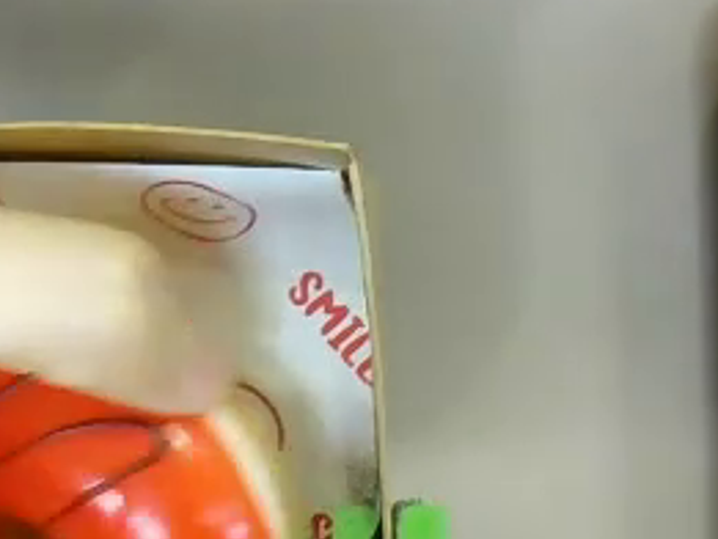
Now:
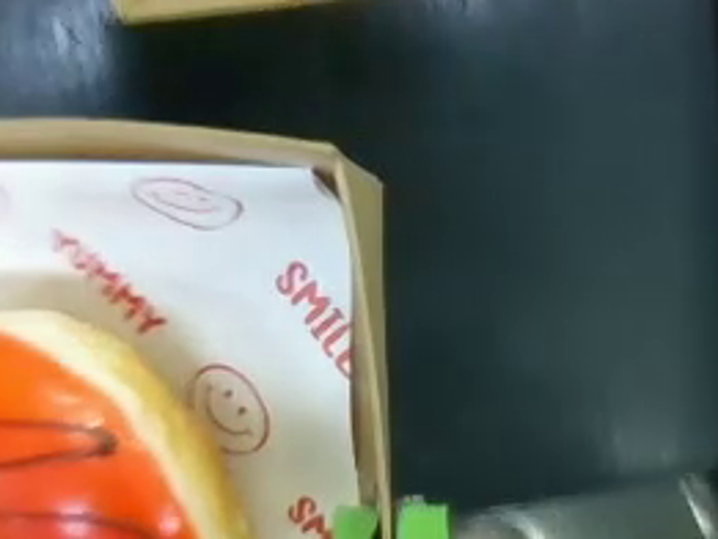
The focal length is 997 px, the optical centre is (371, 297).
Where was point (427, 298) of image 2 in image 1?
out of view
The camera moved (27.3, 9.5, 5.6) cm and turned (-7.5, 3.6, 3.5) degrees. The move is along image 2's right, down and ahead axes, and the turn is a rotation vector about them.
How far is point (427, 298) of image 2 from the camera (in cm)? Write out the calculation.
Same point in image 1: out of view, so can't triangulate
Depth ≈ 32.8 cm
